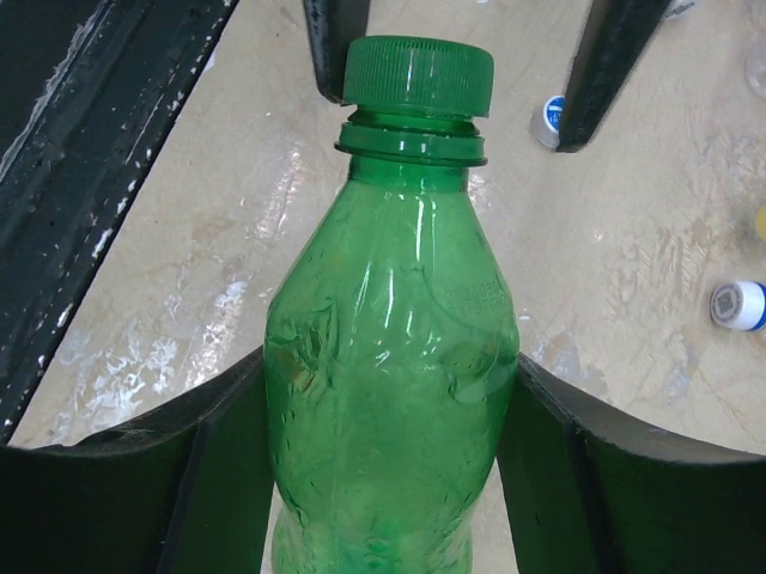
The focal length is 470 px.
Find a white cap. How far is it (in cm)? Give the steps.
Pixel: (737, 304)
Edge pixels: (738, 281), (738, 329)
Span in the image = 329 − 281 = 48 px
Real span ≈ 2.9 cm
Depth = focal length × real span / span in the image = 470 × 2.9 / 48 = 28.4 cm
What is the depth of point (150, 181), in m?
0.267
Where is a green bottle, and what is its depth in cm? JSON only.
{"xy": [391, 347], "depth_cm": 9.2}
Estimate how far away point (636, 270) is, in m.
0.300
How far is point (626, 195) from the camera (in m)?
0.308
